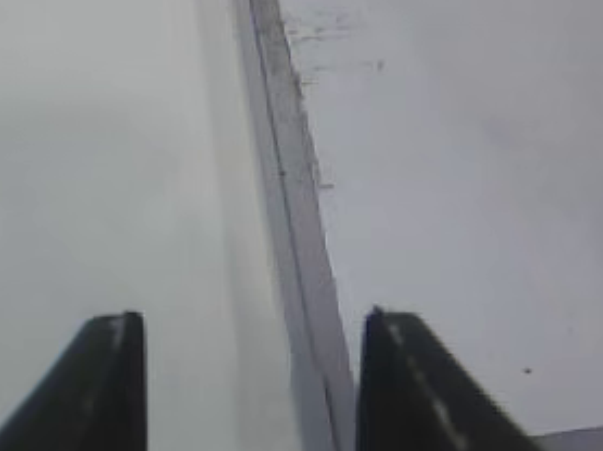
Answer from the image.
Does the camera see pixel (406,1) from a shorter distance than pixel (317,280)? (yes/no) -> no
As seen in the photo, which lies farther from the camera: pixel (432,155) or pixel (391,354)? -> pixel (432,155)
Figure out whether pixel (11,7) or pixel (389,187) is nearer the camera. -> pixel (389,187)
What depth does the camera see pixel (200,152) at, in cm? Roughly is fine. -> 38 cm
